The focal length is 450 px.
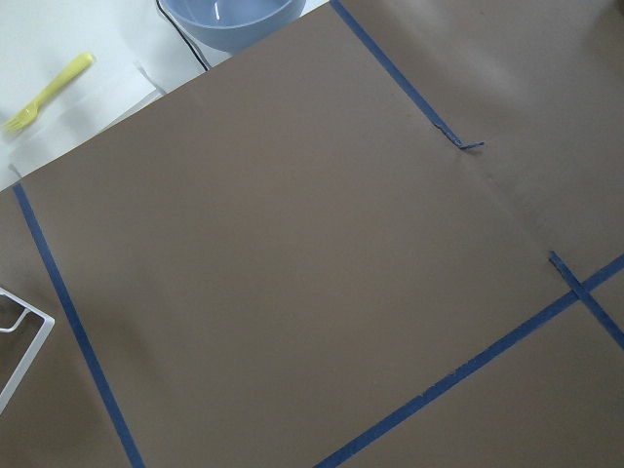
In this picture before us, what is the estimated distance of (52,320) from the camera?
42.5 centimetres

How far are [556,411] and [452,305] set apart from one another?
4.53 inches

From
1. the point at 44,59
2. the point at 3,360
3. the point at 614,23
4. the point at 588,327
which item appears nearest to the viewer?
the point at 588,327

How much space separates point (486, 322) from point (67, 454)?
1.244ft

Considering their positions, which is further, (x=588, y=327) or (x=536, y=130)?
(x=536, y=130)

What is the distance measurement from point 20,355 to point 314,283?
0.28 metres

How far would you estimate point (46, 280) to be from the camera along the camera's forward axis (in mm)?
440

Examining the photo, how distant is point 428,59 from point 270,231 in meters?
0.25

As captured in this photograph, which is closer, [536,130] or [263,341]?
[263,341]

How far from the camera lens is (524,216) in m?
0.42

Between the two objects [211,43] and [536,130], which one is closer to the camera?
[536,130]

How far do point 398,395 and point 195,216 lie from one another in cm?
25.0

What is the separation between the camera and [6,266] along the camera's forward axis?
0.45 m

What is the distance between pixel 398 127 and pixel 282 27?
0.18 m

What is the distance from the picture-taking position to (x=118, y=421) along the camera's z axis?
39.5cm

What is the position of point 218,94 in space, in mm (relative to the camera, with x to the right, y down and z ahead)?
(-100, -153, 486)

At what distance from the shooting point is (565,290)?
395 mm

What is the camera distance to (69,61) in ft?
1.97

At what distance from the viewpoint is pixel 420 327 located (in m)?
0.40

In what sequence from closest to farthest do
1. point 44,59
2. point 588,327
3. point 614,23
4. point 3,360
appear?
point 588,327 → point 3,360 → point 614,23 → point 44,59

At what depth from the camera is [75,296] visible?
0.43m

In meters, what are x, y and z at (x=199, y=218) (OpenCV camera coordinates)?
(-0.111, -0.017, 0.445)

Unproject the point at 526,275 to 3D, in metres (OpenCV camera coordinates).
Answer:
(0.190, 0.034, 0.402)
